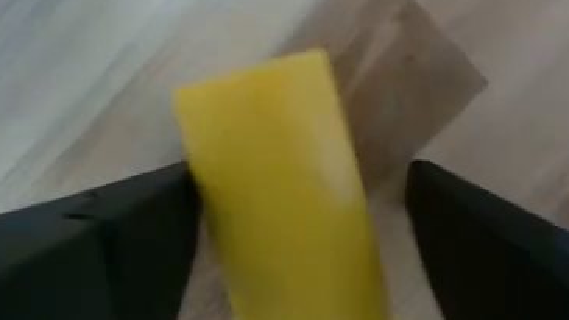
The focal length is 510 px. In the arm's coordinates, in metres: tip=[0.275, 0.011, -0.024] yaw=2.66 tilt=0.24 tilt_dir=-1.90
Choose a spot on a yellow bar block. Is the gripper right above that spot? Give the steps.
Yellow bar block: at (287, 203)
Going straight down, the gripper lands at: (307, 188)
Error right in the image ≈ -0.004 m
Error up in the image ≈ 0.006 m (as if seen from straight overhead; perspective puts the point's pixel below the landing spot)
Image right, in the arm's axes = (cos(yaw), sin(yaw)) = (cos(2.66), sin(2.66)) = (-0.886, 0.463)
Image up, in the arm's axes = (-sin(yaw), cos(yaw)) = (-0.463, -0.886)
Move = error right × image right + error up × image up = -0.004 × (-0.886, 0.463) + 0.006 × (-0.463, -0.886) = (0.001, -0.007) m
Goal = tip + move = (0.275, 0.011) + (0.001, -0.007) = (0.276, 0.004) m
Distance to move = √(0.001² + (-0.007)²) = 0.007 m
Lined up (within 0.02 m)? 0.007 < 0.02, so yes
